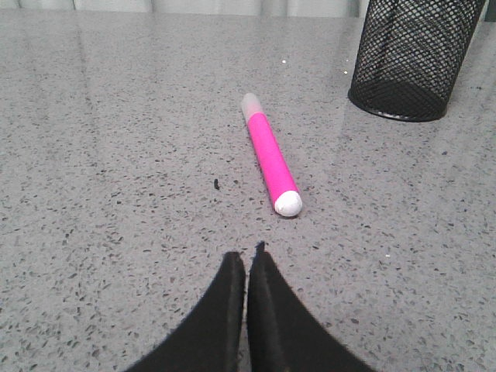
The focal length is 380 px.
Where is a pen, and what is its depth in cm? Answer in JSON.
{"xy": [270, 155], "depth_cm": 22.9}
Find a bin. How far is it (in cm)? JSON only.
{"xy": [410, 59], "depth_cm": 28.4}
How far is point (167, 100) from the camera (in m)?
0.32
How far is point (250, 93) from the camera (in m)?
0.33
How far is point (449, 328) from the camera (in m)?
0.15
